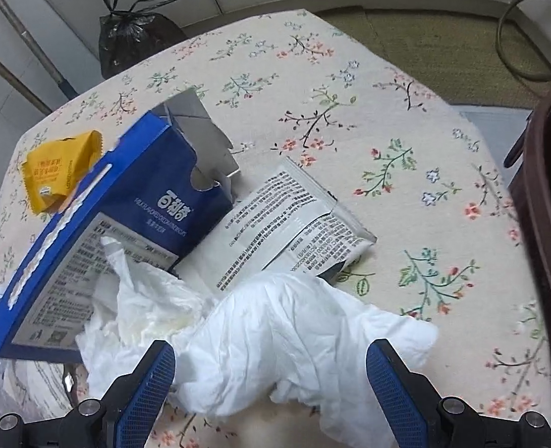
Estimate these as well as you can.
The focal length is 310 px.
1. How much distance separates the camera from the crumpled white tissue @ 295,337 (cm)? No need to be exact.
11 cm
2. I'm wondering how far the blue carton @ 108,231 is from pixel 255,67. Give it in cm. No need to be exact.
21 cm
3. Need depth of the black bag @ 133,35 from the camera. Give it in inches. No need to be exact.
21 in
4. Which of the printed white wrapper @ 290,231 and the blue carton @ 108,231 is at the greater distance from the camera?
the printed white wrapper
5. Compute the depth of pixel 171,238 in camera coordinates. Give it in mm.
173 mm
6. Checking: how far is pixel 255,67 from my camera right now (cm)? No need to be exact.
26 cm
